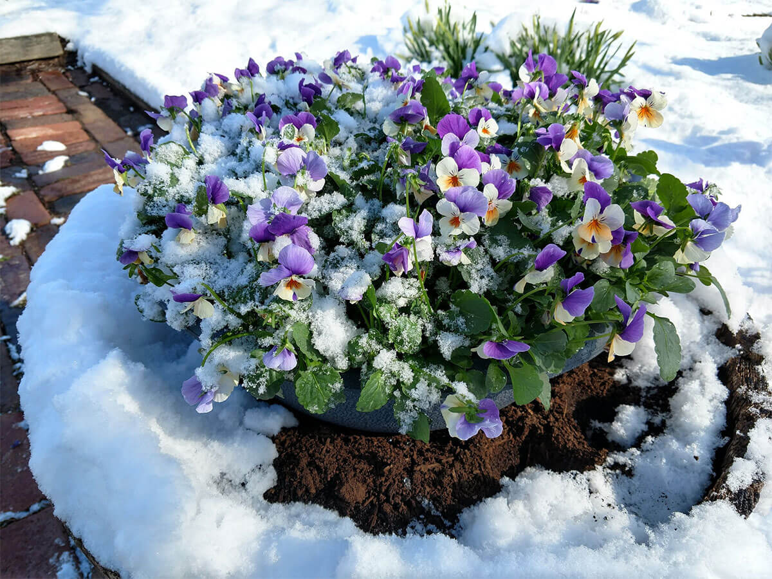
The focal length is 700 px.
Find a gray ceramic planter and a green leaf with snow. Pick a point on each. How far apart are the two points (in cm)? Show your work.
Gray ceramic planter: at (435, 416), depth ≈ 43.4 cm
Green leaf with snow: at (666, 347), depth ≈ 40.0 cm
Offset in the image plane ≈ 13.8 cm
Depth offset = 43.4 - 40.0 = 3.4 cm
Straight-line distance = √(offset in the image plane² + depth offset²) = √(13.8² + 3.4²) = 14.2 cm
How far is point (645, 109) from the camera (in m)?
0.47
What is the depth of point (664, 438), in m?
0.47
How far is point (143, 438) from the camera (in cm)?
43.7
